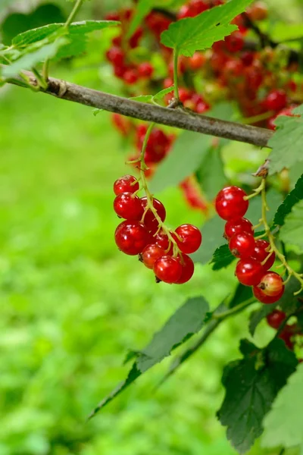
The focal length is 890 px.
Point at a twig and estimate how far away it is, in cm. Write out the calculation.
Position in the image: (155, 112)
Opposite edges: (7, 80), (267, 139)
Apparent span = √((267 - 7)² + (139 - 80)²) = 267 px
Physical span ≈ 7.0 cm
Distance from the camera = focal length × physical span / apparent span = 890 × 7.0 / 267 = 23.3 cm
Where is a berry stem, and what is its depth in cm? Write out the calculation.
Position in the image: (150, 196)
Opposite edges: (150, 124), (174, 255)
Apparent span = √((174 - 150)² + (255 - 124)²) = 133 px
Physical span ≈ 3.5 cm
Distance from the camera = focal length × physical span / apparent span = 890 × 3.5 / 133 = 23.4 cm
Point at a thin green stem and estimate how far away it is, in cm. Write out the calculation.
Position in the image: (176, 74)
Opposite edges: (175, 49), (176, 100)
Apparent span = √((176 - 175)² + (100 - 49)²) = 51 px
Physical span ≈ 1.4 cm
Distance from the camera = focal length × physical span / apparent span = 890 × 1.4 / 51 = 24.4 cm
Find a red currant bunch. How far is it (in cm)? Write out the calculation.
Position in the image: (248, 247)
Opposite edges: (224, 188), (273, 302)
Apparent span = √((273 - 224)² + (302 - 188)²) = 124 px
Physical span ≈ 3.2 cm
Distance from the camera = focal length × physical span / apparent span = 890 × 3.2 / 124 = 23.0 cm
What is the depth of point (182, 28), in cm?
23.8
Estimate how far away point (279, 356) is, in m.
0.276
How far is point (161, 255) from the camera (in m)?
0.239
